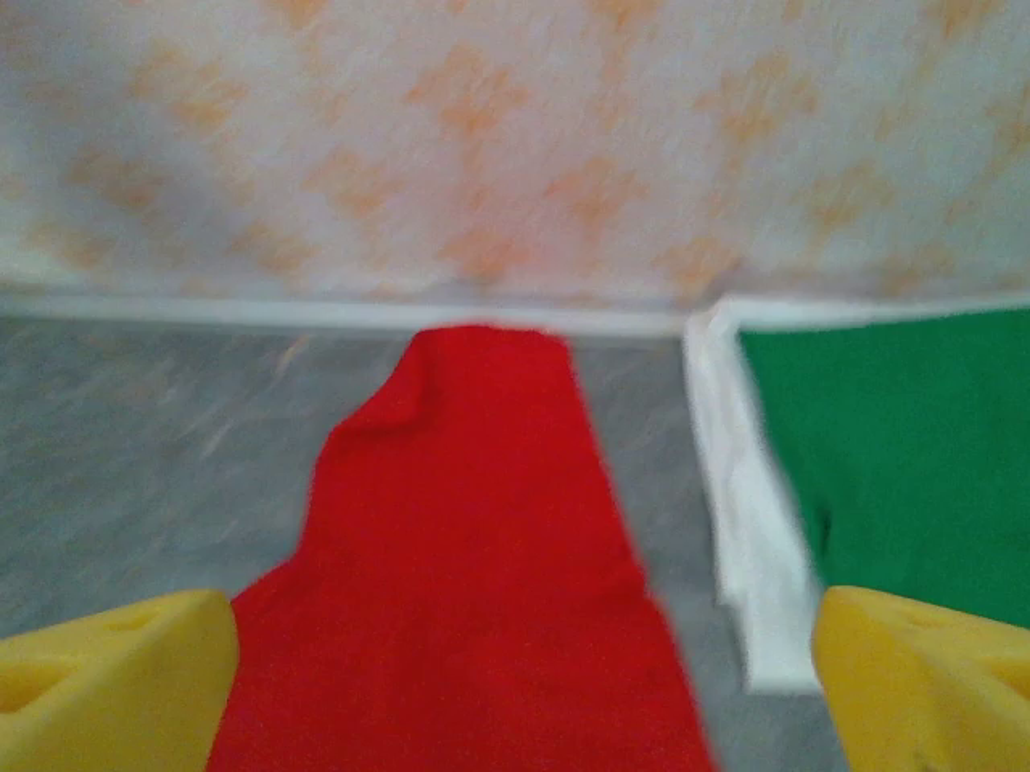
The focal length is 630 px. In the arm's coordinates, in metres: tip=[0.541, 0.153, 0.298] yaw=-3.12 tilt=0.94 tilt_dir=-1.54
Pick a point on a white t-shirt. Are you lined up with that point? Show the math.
White t-shirt: pixel (749, 549)
Where the gripper would land if lowered vertically: (533, 688)
Gap right in the picture ≈ 0.122 m
Gap up in the picture ≈ 0.069 m
Picture right, in the arm's axes = (cos(yaw), sin(yaw)) = (cos(-3.12), sin(-3.12)) = (-1.000, -0.022)
Picture up, in the arm's axes = (-sin(yaw), cos(yaw)) = (0.022, -1.000)
Move = gap right · picture right + gap up · picture up = 0.122 · (-1.000, -0.022) + 0.069 · (0.022, -1.000) = (-0.120, -0.072) m
Goal = tip + move = (0.541, 0.153) + (-0.120, -0.072) = (0.421, 0.081) m
Distance to move = √((-0.120)² + (-0.072)²) = 0.140 m
Lined up (within 0.02 m)? 0.140 ≥ 0.02, so no
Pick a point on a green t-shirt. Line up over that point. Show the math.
Green t-shirt: pixel (902, 452)
Where the gripper would land if lowered vertically: (533, 688)
Gap right in the picture ≈ 0.206 m
Gap up in the picture ≈ 0.116 m
Picture right, in the arm's axes = (cos(yaw), sin(yaw)) = (cos(-3.12), sin(-3.12)) = (-1.000, -0.022)
Picture up, in the arm's axes = (-sin(yaw), cos(yaw)) = (0.022, -1.000)
Move = gap right · picture right + gap up · picture up = 0.206 · (-1.000, -0.022) + 0.116 · (0.022, -1.000) = (-0.203, -0.121) m
Goal = tip + move = (0.541, 0.153) + (-0.203, -0.121) = (0.338, 0.032) m
Distance to move = √((-0.203)² + (-0.121)²) = 0.236 m
Already lined up (within 0.02 m)? 0.236 ≥ 0.02, so no
